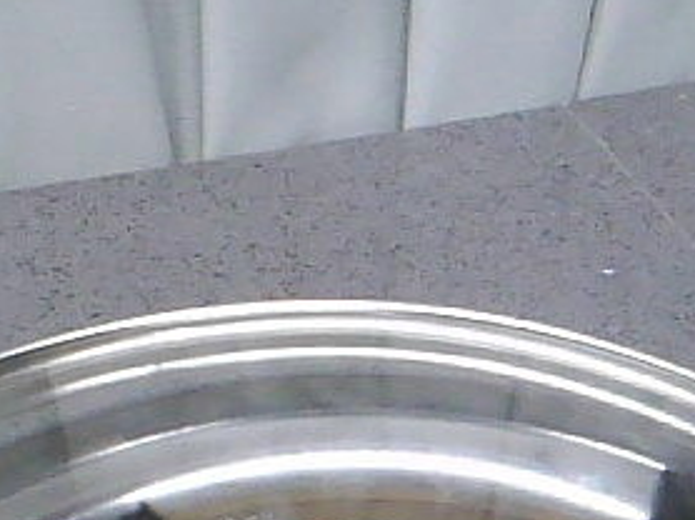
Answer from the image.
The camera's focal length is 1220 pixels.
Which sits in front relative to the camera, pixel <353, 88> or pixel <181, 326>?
pixel <181, 326>
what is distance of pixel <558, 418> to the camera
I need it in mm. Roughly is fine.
189
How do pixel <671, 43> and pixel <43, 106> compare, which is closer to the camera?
pixel <43, 106>
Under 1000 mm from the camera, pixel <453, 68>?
Yes.
